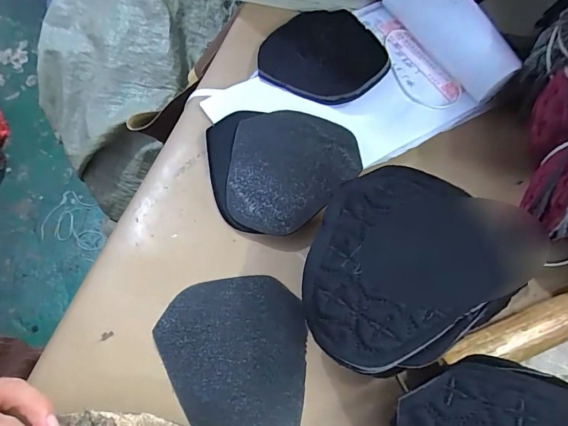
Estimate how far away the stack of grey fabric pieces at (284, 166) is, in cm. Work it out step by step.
Edges: (209, 169), (362, 169)
Actual size ≈ 12.0 cm
Size in pixels = 362 - 209 = 153 px
Focal length ≈ 390 px
Depth = focal length × actual size / size in pixels = 390 × 12.0 / 153 = 30.6 cm
